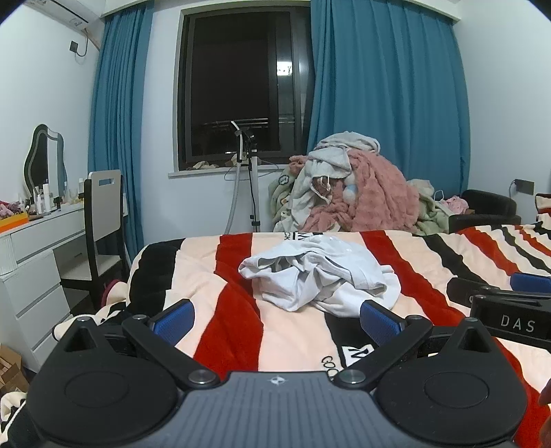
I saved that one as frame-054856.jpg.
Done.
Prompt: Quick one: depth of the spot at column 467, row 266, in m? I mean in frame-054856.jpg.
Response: 0.64 meters

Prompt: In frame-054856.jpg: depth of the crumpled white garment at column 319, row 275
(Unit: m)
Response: 0.52 meters

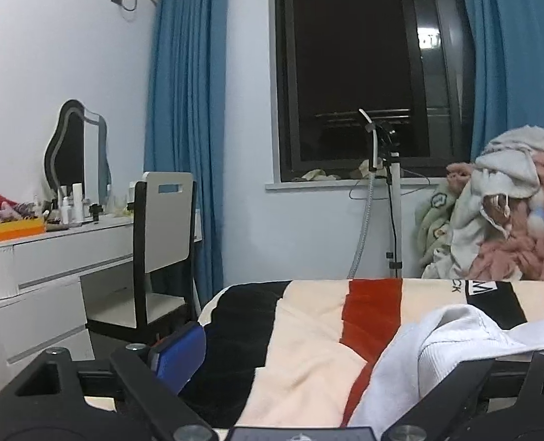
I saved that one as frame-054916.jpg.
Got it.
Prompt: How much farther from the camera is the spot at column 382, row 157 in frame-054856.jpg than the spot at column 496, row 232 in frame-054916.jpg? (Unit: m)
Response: 0.29 meters

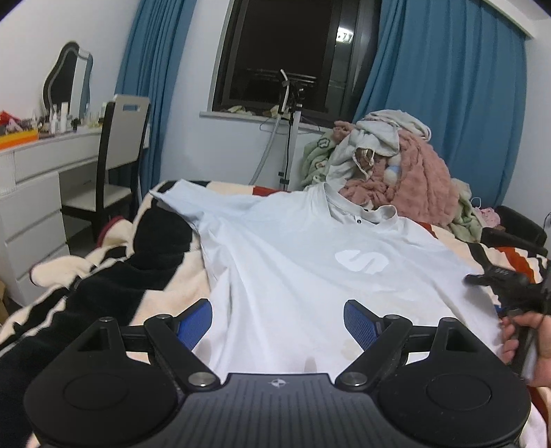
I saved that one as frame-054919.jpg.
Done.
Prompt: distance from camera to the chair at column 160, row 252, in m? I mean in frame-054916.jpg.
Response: 1.36 meters

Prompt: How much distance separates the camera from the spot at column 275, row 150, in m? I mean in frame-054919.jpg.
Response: 1.59 meters

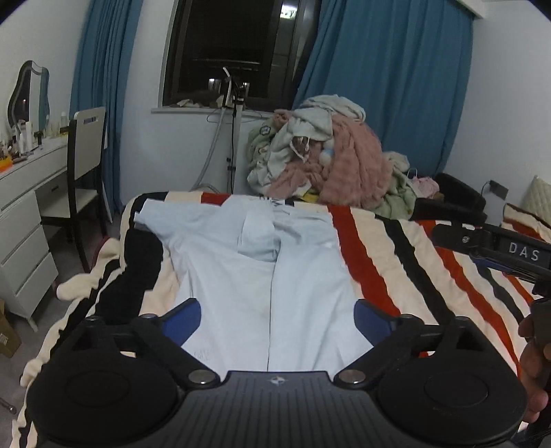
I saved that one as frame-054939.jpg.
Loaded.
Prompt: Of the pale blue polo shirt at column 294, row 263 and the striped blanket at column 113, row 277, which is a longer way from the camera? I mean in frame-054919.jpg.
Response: the pale blue polo shirt

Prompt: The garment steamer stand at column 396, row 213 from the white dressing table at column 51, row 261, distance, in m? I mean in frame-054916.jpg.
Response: 1.26 meters

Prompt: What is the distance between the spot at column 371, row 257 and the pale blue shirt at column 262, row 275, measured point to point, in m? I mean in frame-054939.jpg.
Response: 0.35 meters

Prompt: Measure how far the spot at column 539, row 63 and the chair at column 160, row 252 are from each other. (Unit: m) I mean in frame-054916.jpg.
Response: 1.87 meters

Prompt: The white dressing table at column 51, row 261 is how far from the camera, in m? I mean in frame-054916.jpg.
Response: 1.04 meters

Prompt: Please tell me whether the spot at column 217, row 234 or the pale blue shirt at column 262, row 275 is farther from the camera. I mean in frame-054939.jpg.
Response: the spot at column 217, row 234

